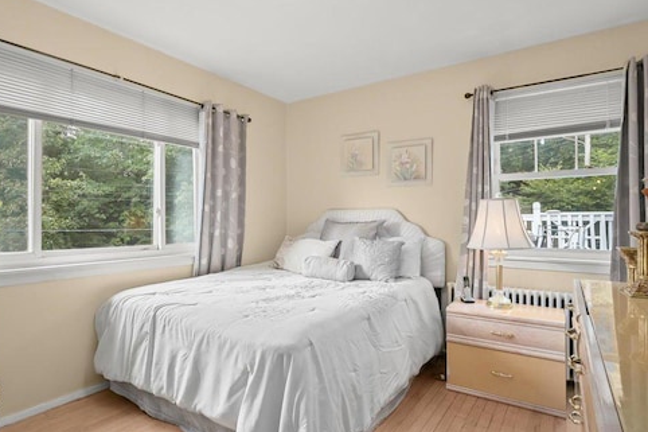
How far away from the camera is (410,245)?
129 inches

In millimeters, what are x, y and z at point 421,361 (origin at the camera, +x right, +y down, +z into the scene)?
(644, 981, 2678)

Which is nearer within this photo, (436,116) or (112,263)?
(112,263)

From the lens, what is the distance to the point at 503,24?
273cm

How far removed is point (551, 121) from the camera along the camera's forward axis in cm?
306

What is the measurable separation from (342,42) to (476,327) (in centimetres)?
226

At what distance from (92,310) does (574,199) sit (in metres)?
3.60

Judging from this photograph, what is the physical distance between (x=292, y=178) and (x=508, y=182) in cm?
215

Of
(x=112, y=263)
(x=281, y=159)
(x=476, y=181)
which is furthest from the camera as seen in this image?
(x=281, y=159)

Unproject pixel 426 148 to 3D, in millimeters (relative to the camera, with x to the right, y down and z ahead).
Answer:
(899, -604, 3490)

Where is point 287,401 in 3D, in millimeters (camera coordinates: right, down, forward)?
(-156, 748, 1539)

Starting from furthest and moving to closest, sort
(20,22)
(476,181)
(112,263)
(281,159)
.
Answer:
1. (281,159)
2. (476,181)
3. (112,263)
4. (20,22)

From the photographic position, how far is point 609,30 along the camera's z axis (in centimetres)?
283

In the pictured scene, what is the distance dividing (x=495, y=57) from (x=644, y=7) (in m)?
0.89

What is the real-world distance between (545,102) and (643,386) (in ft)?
9.35

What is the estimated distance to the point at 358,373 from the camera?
6.19 feet

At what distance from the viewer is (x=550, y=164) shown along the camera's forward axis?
314 cm

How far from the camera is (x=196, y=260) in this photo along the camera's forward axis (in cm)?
316

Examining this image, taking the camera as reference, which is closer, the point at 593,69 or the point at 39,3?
the point at 39,3

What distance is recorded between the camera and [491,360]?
266cm

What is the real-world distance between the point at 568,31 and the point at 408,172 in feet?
4.93

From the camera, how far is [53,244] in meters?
2.35
